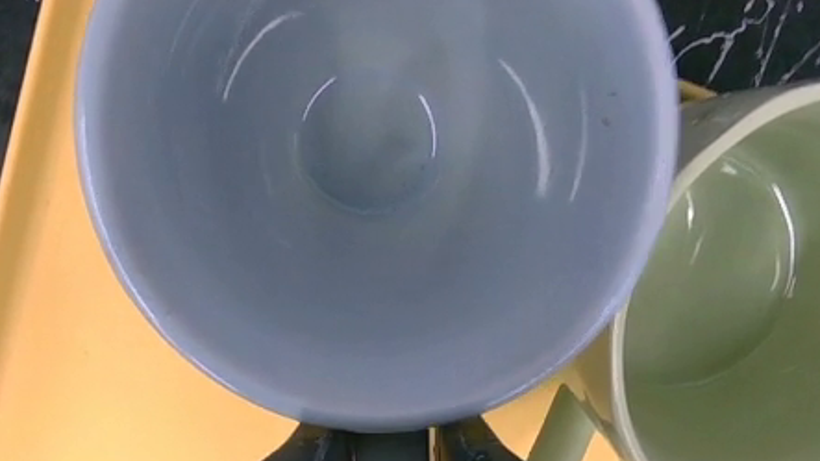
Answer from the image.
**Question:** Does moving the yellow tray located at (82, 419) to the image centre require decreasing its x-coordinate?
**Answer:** no

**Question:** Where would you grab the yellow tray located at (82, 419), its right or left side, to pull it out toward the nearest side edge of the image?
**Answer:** left

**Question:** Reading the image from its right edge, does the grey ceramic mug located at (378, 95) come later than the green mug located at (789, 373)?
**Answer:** yes

